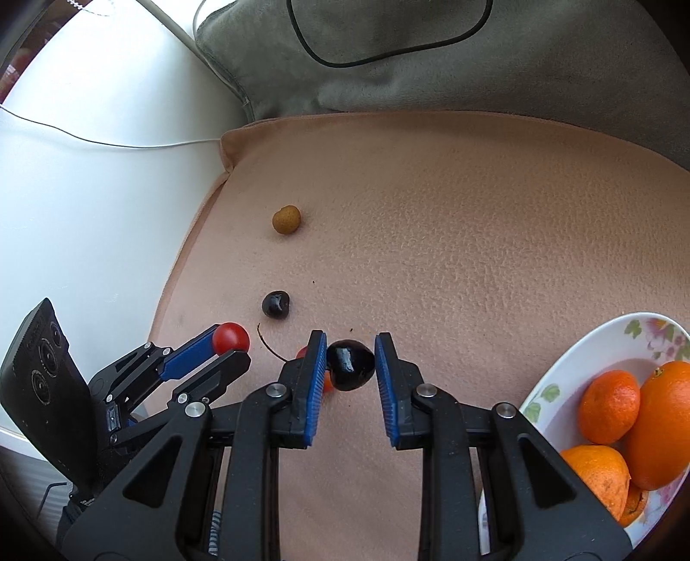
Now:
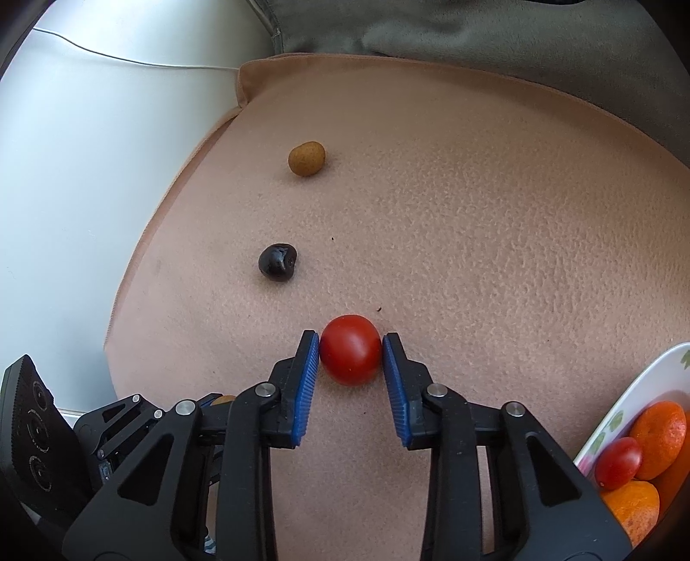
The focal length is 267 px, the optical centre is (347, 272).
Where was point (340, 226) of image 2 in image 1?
[317, 271]
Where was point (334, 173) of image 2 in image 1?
[309, 228]
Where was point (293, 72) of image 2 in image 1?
[266, 137]
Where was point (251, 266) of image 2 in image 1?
[257, 310]
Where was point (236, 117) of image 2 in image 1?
[225, 182]
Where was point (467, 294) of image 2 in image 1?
[413, 309]
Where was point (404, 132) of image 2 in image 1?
[358, 185]
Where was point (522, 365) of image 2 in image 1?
[464, 357]
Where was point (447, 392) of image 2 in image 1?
on the gripper
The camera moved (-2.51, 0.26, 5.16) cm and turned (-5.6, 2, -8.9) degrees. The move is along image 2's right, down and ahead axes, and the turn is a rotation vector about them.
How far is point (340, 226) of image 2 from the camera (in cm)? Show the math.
In image 1: (317, 271)
Lens distortion: small
Corrected for the turn = (317, 271) rotated by (5.6, -2, 8.9) degrees = (310, 239)
Parallax in x = 310 − 340 = -30 px
Pixels from centre = 310 − 347 = -37 px
Depth = (focal length × move right − pixels from centre × move ahead) ÷ parallax = (267 × (-2.51) − (-37) × 5.16) ÷ (-30) = (-670.17 − (-190.92)) ÷ (-30) = -479.25 ÷ (-30) = 16.0 cm
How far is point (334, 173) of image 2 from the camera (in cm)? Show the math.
In image 1: (309, 228)
Lens distortion: small
Corrected for the turn = (309, 228) rotated by (5.6, -2, 8.9) degrees = (308, 194)
Parallax in x = 308 − 334 = -26 px
Pixels from centre = 308 − 347 = -39 px
Depth = (focal length × move right − pixels from centre × move ahead) ÷ parallax = (267 × (-2.51) − (-39) × 5.16) ÷ (-26) = (-670.17 − (-201.24)) ÷ (-26) = -468.93 ÷ (-26) = 18.0 cm
